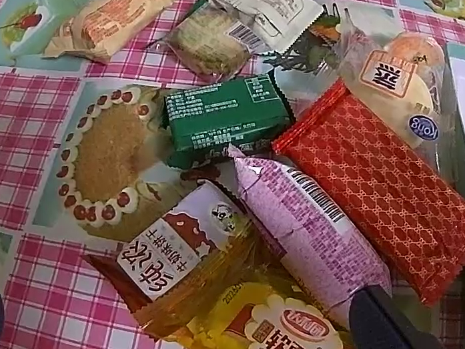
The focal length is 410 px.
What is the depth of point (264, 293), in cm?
15.7
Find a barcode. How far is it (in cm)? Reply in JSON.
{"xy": [299, 177], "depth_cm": 17.3}
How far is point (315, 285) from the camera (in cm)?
15.9
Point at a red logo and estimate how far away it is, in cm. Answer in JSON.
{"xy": [299, 322], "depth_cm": 14.9}
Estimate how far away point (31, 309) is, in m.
0.21
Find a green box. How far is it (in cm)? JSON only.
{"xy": [243, 111], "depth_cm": 23.2}
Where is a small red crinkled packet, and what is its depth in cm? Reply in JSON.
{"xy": [417, 223], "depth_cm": 17.7}
